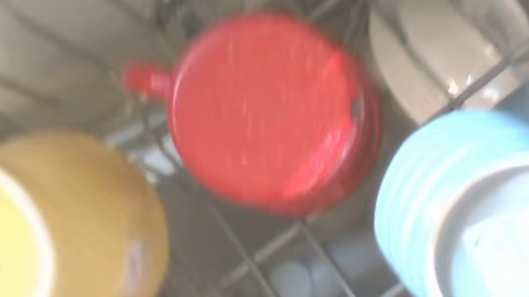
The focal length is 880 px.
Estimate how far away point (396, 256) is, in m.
0.341
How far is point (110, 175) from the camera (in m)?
0.400
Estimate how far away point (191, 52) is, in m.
0.353
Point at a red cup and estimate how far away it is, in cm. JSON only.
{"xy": [272, 109], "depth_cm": 35.3}
